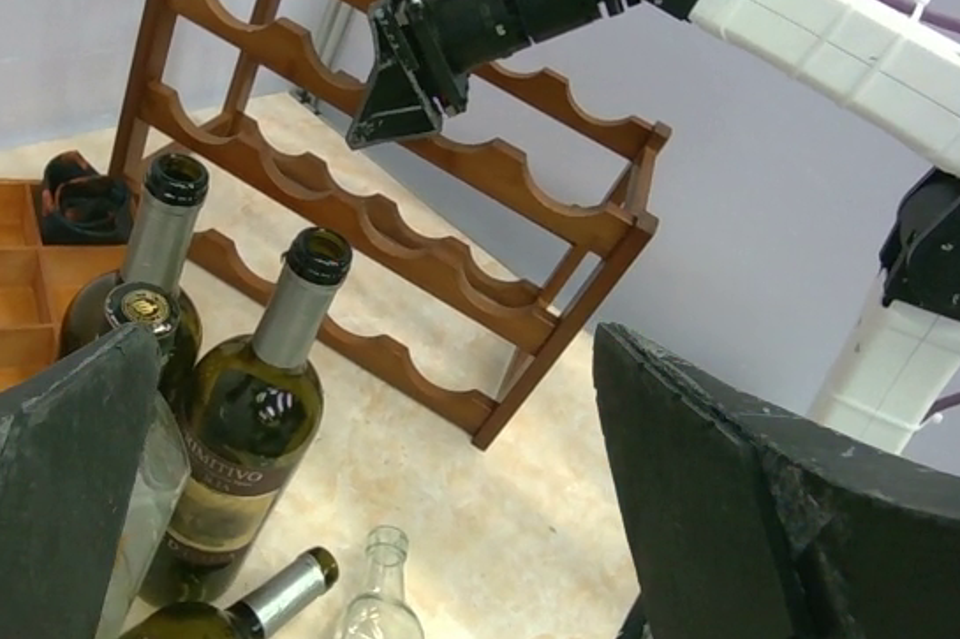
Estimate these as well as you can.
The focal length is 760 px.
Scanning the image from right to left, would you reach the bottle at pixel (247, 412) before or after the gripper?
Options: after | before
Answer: after
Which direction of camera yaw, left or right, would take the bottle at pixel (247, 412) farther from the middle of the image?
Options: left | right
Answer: right
